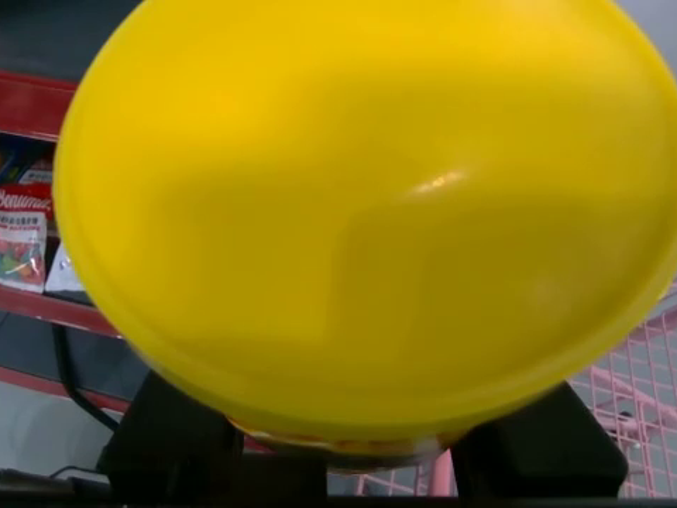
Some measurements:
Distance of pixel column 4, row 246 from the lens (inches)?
25.9 inches from the camera.
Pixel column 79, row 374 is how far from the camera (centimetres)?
About 99.4 centimetres.
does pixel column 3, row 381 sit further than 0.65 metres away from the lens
Yes
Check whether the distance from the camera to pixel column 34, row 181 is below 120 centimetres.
Yes
